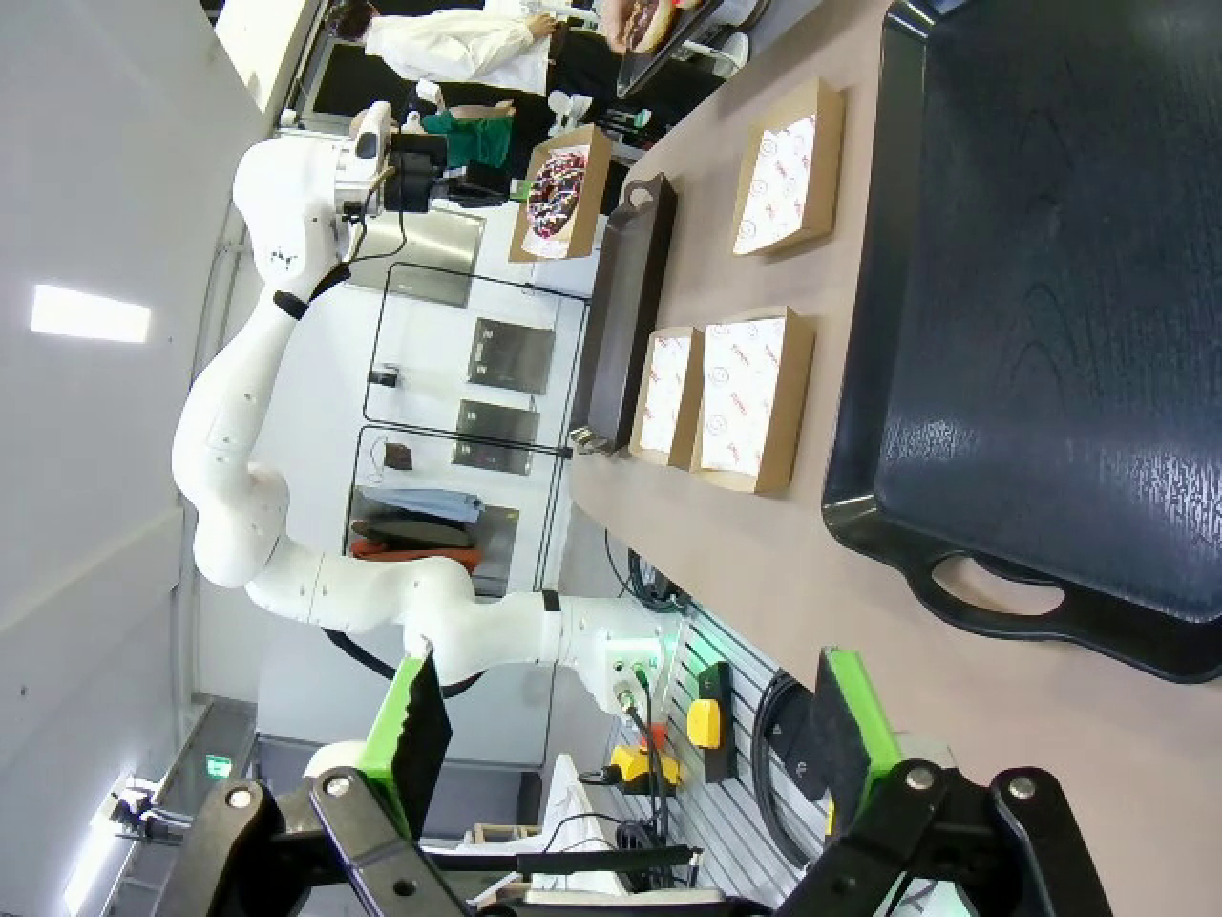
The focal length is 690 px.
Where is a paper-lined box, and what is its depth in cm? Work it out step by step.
Location: (673, 383)
Opposite edges: (658, 464), (683, 328)
Size in the image = sqrt((683 - 658)**2 + (464 - 328)**2) = 138 px
True size ~ 14.6 cm
Depth = focal length * true size / size in the image = 690 * 14.6 / 138 = 73.0 cm
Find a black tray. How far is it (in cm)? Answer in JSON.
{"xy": [1028, 428], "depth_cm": 29.3}
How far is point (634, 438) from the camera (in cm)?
81.2
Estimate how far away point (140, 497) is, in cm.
290.3
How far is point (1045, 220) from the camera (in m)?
0.287
